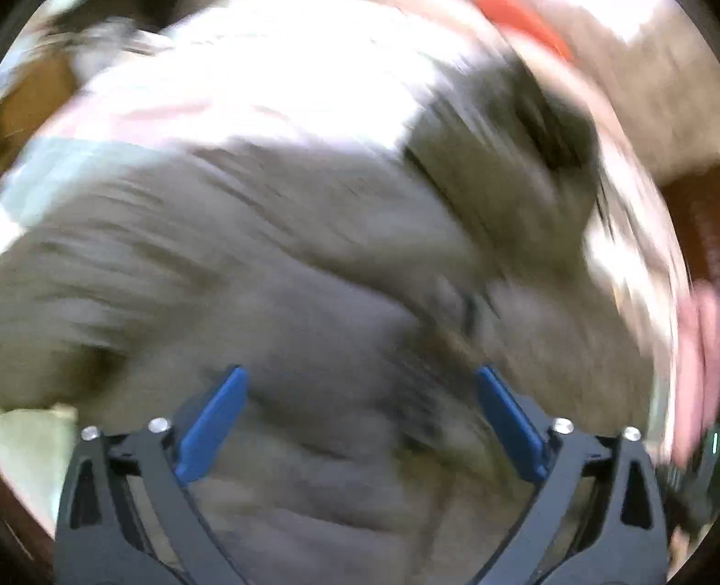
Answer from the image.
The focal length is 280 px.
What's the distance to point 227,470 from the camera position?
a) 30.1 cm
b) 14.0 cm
b)
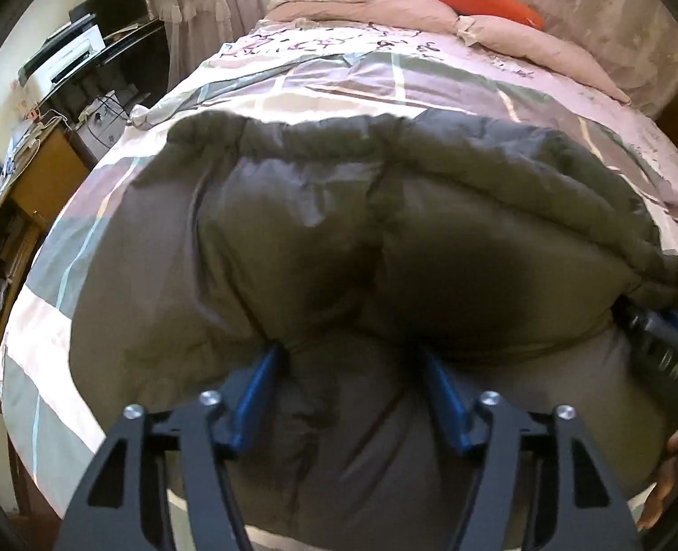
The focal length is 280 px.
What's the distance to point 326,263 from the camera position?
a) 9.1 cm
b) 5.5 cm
a)
